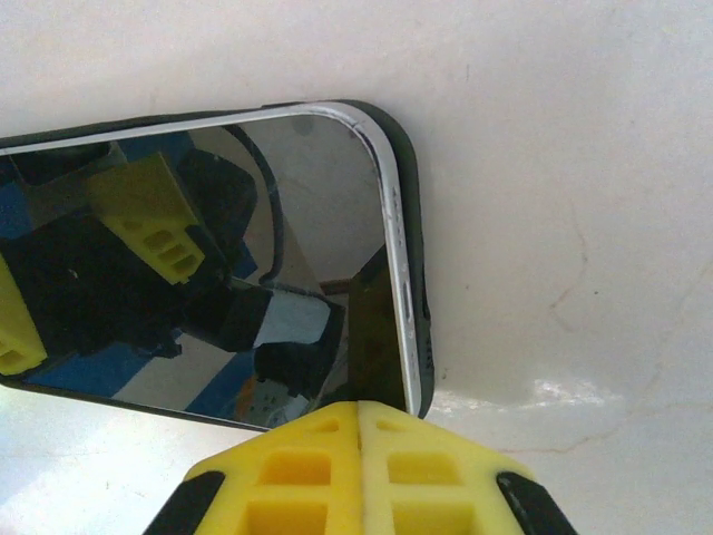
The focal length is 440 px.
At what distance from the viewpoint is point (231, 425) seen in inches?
4.44

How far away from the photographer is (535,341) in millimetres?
80

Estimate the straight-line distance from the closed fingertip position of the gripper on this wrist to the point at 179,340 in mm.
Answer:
49

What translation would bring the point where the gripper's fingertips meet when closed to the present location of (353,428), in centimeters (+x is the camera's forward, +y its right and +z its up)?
(-1.6, -0.1, 0.5)

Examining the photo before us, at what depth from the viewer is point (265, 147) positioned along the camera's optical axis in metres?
0.082

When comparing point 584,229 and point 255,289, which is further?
point 255,289

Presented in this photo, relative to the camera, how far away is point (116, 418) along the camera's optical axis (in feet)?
0.424

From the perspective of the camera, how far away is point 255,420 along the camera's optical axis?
0.356ft

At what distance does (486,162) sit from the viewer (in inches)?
2.84

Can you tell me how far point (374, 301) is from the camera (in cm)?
8.6

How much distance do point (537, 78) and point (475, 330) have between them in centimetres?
4.5

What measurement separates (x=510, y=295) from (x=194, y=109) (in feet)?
0.229

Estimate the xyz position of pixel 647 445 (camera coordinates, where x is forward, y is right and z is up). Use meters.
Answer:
(0.081, 0.055, -0.033)

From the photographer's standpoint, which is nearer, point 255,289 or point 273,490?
point 273,490

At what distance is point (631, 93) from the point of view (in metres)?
0.062

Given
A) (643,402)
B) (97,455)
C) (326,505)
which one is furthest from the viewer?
(97,455)

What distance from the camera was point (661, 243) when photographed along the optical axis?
2.68 inches

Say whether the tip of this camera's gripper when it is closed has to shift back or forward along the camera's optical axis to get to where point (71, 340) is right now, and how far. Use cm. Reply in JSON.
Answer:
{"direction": "forward", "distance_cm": 2.6}

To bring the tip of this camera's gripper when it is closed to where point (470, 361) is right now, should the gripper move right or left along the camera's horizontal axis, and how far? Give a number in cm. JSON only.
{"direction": "right", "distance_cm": 2.2}

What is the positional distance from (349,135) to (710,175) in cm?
5.5

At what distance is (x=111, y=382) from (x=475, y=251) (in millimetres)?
106

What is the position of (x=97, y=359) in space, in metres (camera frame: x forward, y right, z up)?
(0.120, -0.071, -0.025)

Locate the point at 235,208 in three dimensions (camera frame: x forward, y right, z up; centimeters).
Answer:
(8.9, -2.4, 1.2)

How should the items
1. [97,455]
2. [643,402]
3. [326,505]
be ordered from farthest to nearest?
[97,455]
[643,402]
[326,505]
